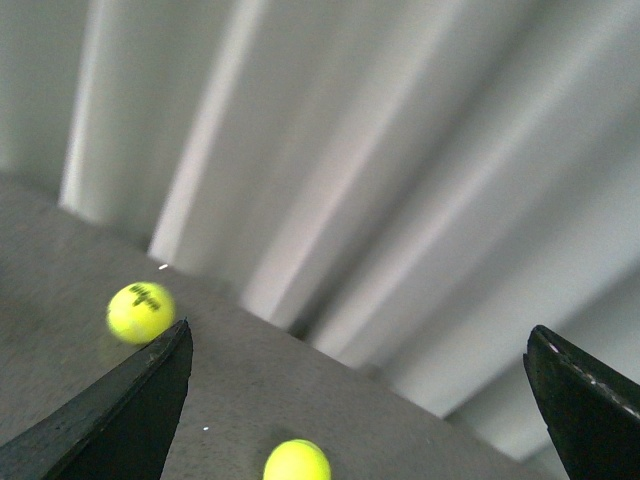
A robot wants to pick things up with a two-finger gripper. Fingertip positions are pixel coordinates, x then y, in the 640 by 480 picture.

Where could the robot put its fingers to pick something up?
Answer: [[99, 305], [178, 326]]

